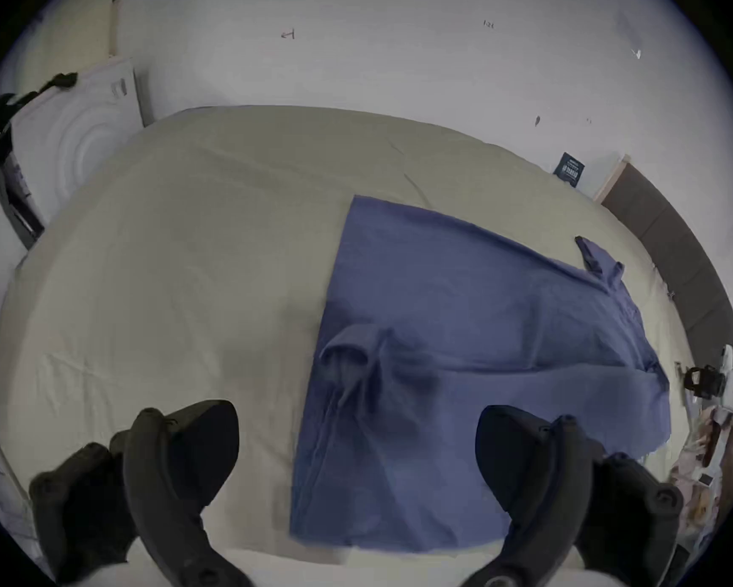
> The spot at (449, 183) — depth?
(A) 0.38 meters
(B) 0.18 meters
A
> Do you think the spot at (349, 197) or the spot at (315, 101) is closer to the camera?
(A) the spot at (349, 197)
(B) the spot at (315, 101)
A
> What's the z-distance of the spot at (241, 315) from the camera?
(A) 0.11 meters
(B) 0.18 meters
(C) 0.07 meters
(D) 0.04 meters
B
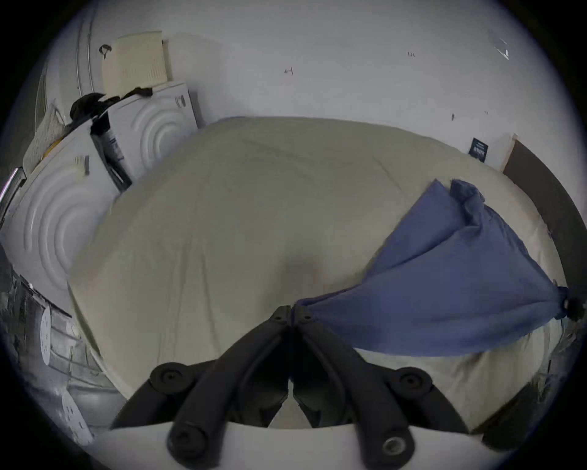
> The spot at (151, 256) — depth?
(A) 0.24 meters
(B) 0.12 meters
A
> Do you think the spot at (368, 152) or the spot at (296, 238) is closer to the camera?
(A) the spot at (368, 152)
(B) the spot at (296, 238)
B
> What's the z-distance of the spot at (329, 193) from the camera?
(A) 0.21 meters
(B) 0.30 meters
B
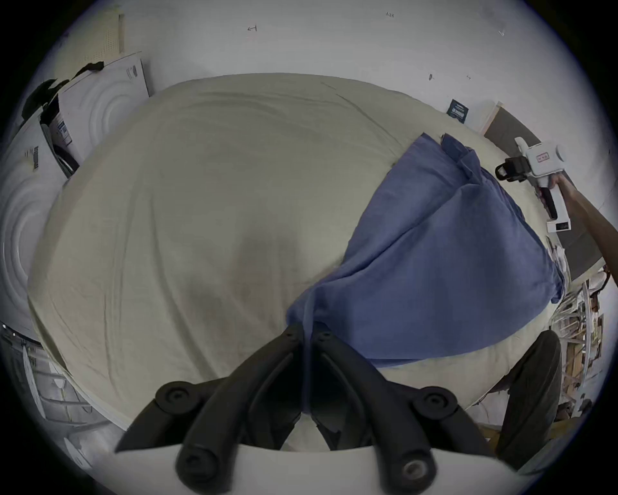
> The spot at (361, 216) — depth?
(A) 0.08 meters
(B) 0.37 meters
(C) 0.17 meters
C
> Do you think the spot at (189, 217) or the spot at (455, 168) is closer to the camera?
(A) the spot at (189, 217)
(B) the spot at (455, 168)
A
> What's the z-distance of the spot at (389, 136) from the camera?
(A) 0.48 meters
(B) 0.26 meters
B
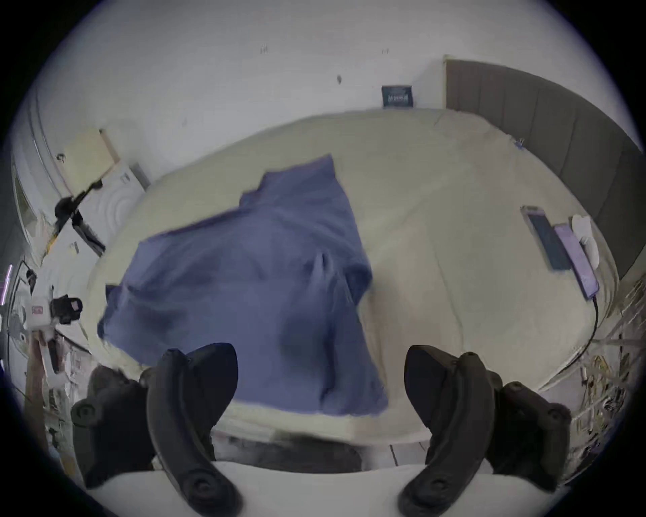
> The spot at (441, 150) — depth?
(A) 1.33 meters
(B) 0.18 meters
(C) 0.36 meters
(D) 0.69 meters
C
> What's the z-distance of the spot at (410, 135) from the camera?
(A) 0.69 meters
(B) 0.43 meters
B
